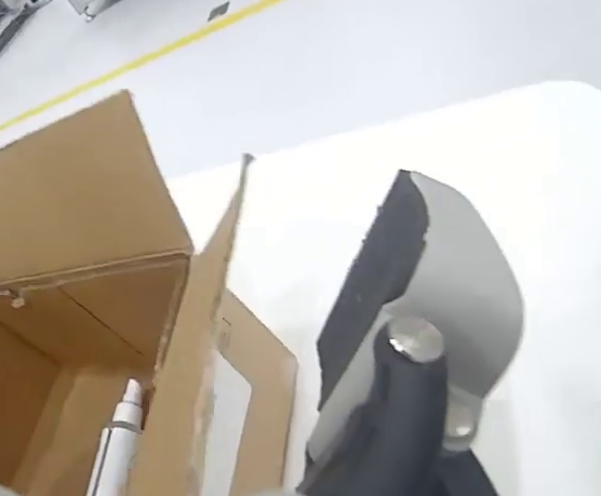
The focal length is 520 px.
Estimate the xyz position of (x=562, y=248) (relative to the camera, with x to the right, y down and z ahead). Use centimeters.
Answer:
(18.3, -0.2, 42.8)

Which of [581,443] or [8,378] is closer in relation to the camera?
[581,443]

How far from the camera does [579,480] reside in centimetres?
34.5

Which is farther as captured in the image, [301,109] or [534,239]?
[301,109]

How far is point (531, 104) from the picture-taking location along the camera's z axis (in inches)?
20.25

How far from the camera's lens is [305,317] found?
19.22 inches

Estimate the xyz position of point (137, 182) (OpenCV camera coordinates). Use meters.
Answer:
(-0.108, -0.044, 0.337)

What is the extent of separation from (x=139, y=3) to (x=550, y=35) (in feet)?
8.267

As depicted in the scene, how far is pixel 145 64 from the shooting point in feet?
8.217

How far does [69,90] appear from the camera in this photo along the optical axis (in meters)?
2.805

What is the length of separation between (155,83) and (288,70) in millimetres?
773

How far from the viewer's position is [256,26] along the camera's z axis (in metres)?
2.172

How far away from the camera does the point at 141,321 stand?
44.4 centimetres

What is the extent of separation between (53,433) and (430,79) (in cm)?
136.8

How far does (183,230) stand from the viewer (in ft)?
1.135

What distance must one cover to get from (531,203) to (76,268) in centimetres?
36.7

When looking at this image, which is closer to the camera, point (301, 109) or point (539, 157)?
point (539, 157)
